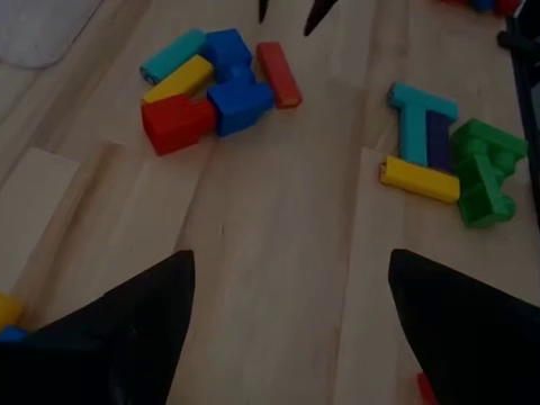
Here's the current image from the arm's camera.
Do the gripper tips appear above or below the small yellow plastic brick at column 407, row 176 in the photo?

below

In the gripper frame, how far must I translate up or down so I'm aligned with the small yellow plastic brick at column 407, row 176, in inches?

1.4 inches down

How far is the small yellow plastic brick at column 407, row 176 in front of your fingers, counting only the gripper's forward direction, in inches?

approx. 9.2 inches

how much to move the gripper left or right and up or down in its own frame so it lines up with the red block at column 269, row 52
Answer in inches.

0.2 inches left and 3.0 inches up

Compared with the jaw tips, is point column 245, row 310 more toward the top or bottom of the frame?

bottom

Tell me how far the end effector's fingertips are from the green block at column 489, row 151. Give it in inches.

approx. 13.5 inches

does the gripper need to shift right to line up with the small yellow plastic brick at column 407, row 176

yes

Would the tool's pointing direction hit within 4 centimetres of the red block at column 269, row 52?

no

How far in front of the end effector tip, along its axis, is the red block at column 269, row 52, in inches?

approx. 12.0 inches

